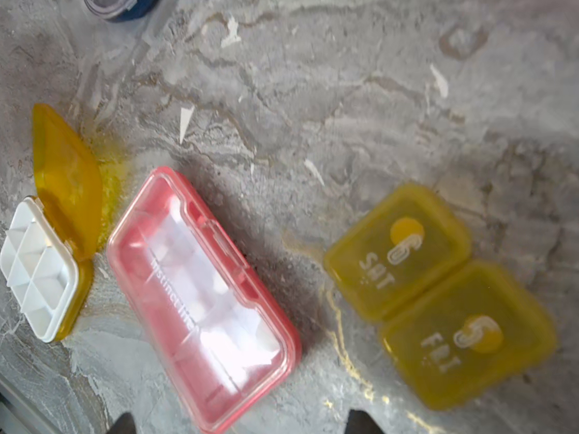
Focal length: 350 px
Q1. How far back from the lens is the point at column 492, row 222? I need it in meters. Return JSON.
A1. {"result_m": 0.129}

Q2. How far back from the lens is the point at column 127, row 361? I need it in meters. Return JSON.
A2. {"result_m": 0.209}

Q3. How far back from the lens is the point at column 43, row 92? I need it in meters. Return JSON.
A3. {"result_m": 0.265}

